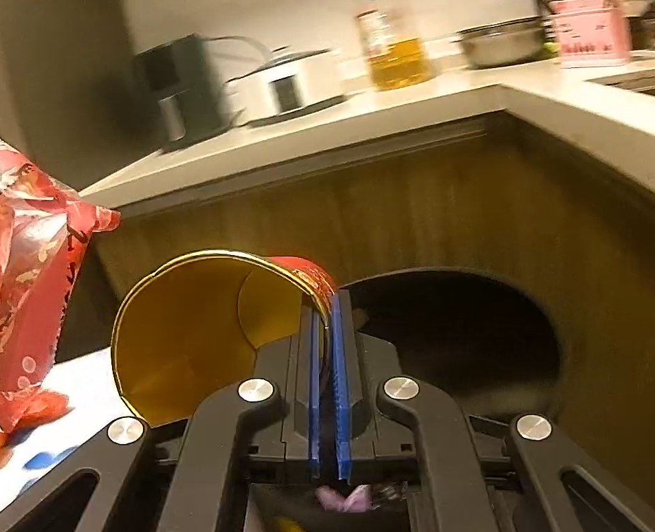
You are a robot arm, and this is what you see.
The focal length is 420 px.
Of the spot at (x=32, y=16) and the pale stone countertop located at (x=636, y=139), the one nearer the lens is the pale stone countertop located at (x=636, y=139).
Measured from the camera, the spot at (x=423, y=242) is 828 mm away.
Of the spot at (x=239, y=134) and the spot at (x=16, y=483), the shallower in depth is the spot at (x=16, y=483).
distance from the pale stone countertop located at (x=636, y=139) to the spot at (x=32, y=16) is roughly 1206 mm
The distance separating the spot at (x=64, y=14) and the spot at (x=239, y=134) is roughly 638 mm.
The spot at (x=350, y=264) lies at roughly 866 mm from the camera.
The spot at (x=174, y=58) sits 1015 mm from the camera.
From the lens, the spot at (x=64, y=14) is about 849 mm away.
